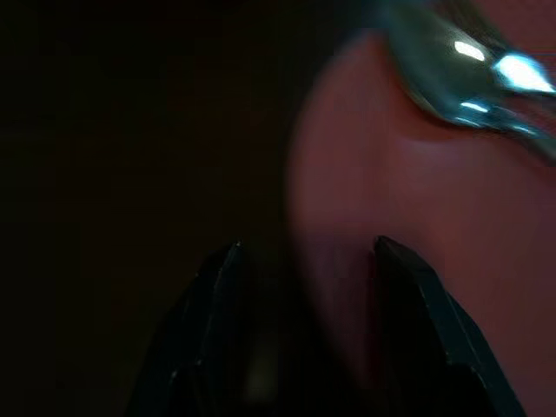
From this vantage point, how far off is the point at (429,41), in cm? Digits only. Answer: 12.5
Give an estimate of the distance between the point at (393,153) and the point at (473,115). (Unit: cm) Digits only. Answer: 3.2
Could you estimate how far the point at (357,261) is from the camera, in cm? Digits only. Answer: 10.5
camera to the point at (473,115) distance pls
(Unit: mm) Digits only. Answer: 121
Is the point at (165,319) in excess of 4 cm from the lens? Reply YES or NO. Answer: YES
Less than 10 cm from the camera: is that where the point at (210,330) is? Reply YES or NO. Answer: YES
